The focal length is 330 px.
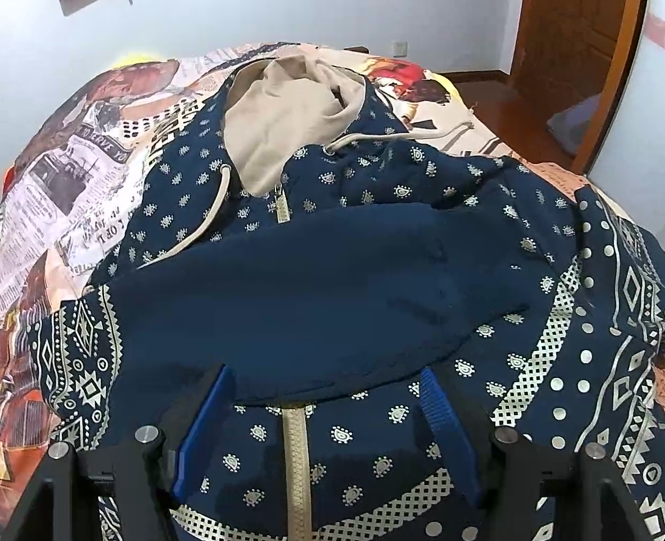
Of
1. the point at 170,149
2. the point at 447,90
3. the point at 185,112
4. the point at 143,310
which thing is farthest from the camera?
the point at 447,90

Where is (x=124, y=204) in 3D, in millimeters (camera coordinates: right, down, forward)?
(-204, -68, 271)

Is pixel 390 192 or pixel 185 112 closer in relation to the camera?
pixel 390 192

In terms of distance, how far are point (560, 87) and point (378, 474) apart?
2.17 meters

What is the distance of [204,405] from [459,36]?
2.18 metres

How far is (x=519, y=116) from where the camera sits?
4.891 ft

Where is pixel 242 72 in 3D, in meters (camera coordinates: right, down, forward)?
(-0.111, -0.250, 0.347)

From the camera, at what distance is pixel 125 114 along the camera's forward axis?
1.427 ft

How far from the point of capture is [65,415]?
0.646 ft

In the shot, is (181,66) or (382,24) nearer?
(181,66)

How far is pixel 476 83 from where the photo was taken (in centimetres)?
173.3

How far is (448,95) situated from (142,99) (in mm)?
512

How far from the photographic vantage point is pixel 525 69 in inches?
61.71

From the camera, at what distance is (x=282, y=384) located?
0.622ft

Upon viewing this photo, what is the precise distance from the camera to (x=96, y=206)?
0.964 feet

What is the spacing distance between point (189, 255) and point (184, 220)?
35 mm

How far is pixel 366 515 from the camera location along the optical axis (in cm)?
13.2
